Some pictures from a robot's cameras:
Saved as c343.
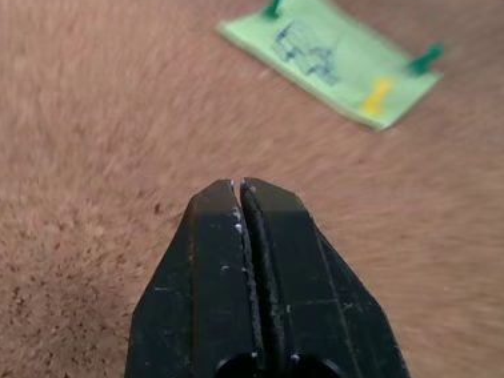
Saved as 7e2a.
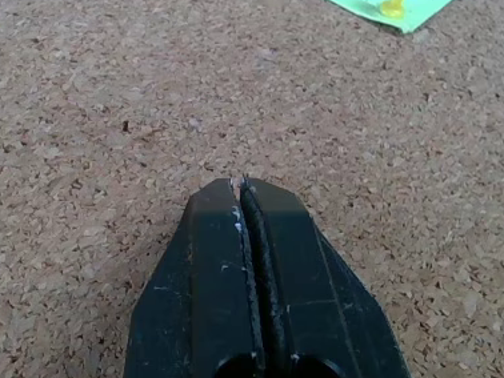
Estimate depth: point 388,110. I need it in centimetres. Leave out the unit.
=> 13.6
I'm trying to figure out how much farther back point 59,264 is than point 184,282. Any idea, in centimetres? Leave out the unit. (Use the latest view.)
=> 2.4
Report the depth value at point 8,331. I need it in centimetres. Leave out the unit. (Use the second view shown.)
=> 9.0
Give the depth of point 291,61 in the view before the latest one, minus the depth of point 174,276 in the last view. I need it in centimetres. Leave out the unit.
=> 12.7
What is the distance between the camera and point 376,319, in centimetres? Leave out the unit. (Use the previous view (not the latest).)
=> 6.8
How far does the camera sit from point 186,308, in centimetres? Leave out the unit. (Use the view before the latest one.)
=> 6.8
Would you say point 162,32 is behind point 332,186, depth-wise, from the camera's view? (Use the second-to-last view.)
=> Yes.
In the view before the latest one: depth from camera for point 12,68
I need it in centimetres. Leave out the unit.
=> 16.8
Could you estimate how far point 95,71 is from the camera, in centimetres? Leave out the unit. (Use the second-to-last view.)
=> 17.6
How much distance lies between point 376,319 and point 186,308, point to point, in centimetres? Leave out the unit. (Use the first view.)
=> 2.4
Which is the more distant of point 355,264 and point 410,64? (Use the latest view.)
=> point 410,64
